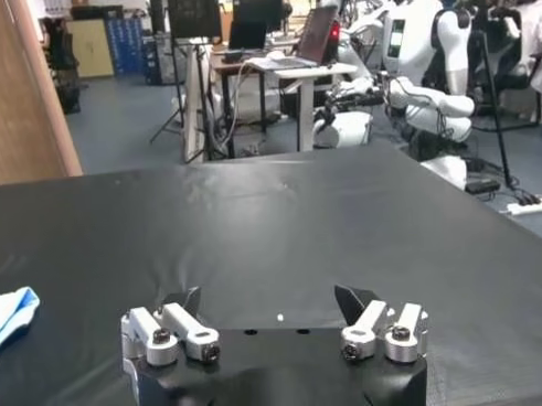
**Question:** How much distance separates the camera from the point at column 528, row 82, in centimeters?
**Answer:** 302.7 centimeters.

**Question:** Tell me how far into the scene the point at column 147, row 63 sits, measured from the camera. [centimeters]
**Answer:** 577.9 centimeters.

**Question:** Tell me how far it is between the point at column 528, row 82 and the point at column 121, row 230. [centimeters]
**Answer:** 355.9 centimeters.

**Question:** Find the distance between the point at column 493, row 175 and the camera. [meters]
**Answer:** 2.426 meters.

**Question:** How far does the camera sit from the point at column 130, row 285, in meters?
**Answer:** 0.380 meters.

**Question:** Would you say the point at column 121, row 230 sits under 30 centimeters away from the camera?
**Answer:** No.

